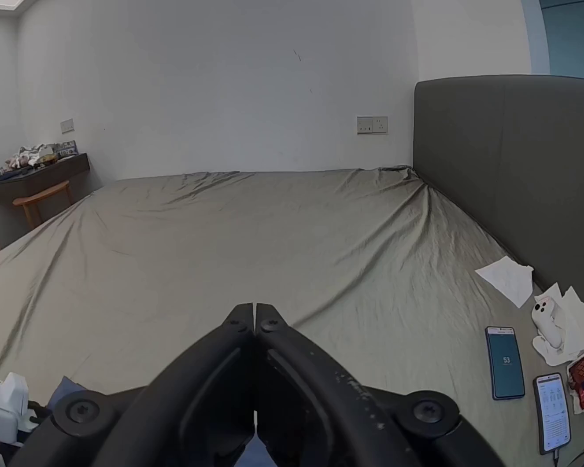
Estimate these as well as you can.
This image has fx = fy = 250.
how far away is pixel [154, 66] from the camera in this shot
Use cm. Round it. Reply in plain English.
The estimated depth of pixel [154, 66] from the camera is 110 centimeters.
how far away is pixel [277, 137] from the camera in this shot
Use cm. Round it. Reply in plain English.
The estimated depth of pixel [277, 137] from the camera is 131 centimeters.
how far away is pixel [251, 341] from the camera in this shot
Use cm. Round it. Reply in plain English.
The estimated depth of pixel [251, 341] from the camera is 9 centimeters.
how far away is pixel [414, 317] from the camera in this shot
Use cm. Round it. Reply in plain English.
The estimated depth of pixel [414, 317] from the camera is 46 centimeters.
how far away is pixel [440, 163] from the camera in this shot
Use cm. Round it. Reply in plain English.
The estimated depth of pixel [440, 163] from the camera is 97 centimeters.
